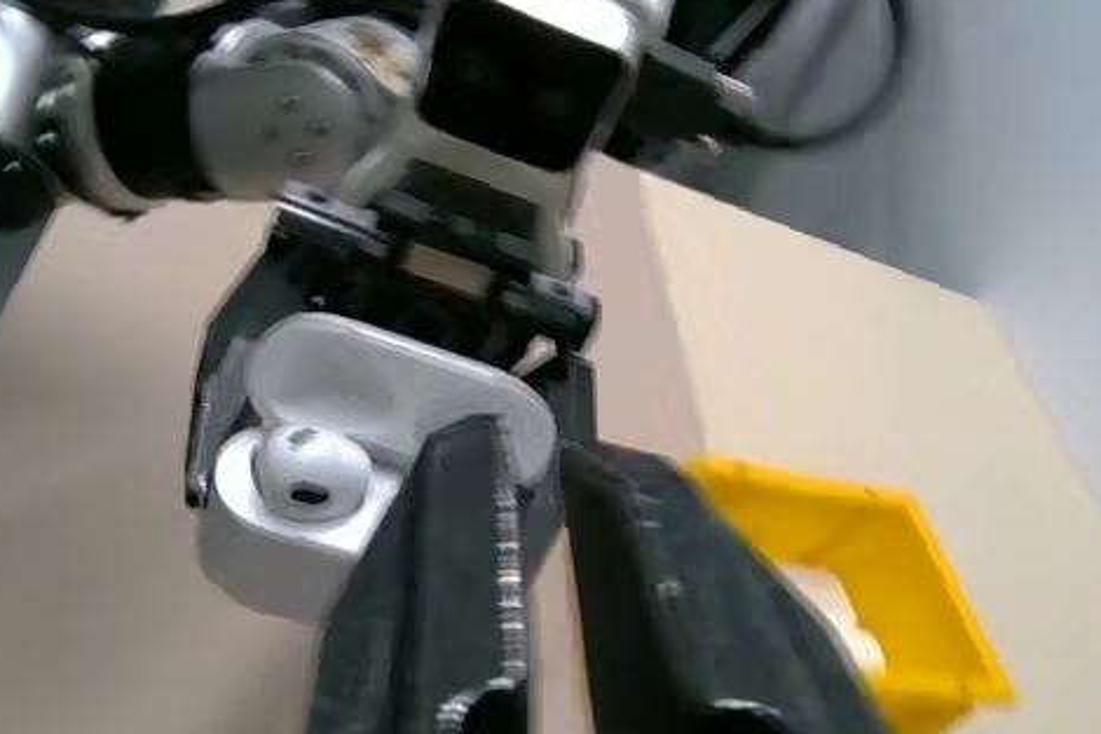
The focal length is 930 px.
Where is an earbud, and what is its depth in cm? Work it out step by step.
Position in the image: (310, 472)
Edges: (254, 474), (371, 474)
Size in pixels = 371 − 254 = 117 px
Actual size ≈ 1.9 cm
Distance = focal length × actual size / size in pixels = 930 × 1.9 / 117 = 15.1 cm
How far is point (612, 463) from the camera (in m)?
0.086
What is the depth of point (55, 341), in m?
0.437
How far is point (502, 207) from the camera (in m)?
0.214
